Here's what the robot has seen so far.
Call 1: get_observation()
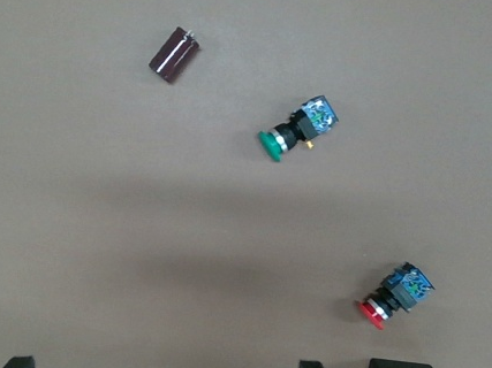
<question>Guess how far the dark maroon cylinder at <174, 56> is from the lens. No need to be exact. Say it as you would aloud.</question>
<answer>forty-six centimetres</answer>
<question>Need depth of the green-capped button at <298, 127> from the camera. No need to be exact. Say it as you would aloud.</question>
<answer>forty-eight centimetres</answer>
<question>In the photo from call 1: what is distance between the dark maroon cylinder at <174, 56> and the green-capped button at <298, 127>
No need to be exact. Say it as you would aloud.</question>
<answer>fifteen centimetres</answer>
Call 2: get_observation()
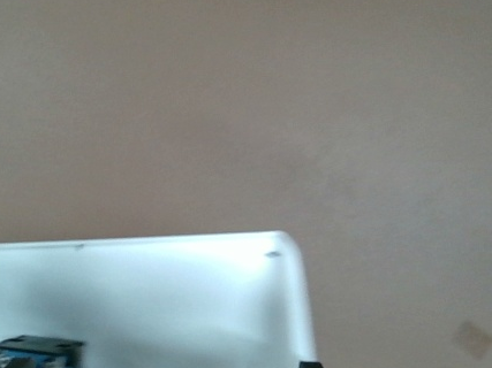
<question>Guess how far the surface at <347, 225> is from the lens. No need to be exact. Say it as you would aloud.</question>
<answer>forty-two centimetres</answer>
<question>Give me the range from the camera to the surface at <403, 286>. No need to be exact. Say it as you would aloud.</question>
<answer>forty-one centimetres</answer>
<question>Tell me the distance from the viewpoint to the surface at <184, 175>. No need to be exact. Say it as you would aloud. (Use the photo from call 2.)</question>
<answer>forty-two centimetres</answer>
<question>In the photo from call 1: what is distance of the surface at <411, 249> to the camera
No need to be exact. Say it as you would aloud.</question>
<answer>fifty-three centimetres</answer>
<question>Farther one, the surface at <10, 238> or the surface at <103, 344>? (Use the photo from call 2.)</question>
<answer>the surface at <10, 238></answer>
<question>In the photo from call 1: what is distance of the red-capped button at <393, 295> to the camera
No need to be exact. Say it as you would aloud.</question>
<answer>fifty-two centimetres</answer>
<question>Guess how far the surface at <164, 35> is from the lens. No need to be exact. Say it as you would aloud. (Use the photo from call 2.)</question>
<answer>forty-four centimetres</answer>
